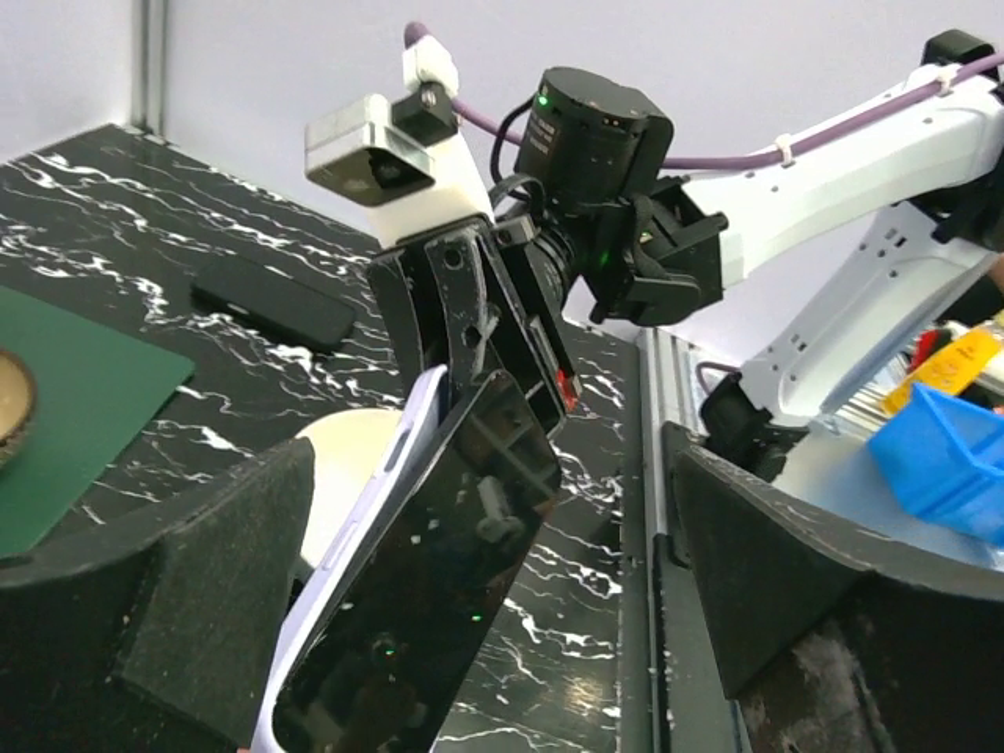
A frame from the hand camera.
If you measured the black phone at [291, 312] with a tape, what would you get along its longest side in millimeters? 156 mm.
In this picture, how far from the camera is the thin light purple phone case in millimeters? 227 mm.
